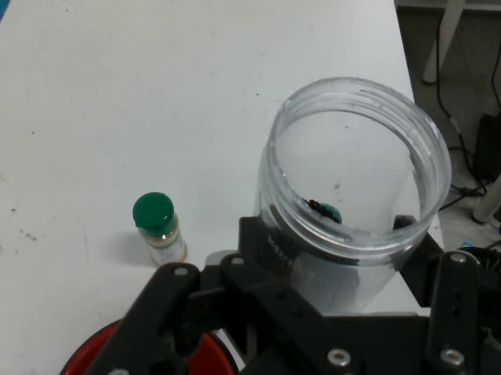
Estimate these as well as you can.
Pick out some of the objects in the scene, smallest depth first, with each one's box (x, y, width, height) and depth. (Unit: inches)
1. red bowl: [60, 321, 178, 54]; 15.7 in
2. small bottle green cap: [132, 192, 45, 45]; 16.4 in

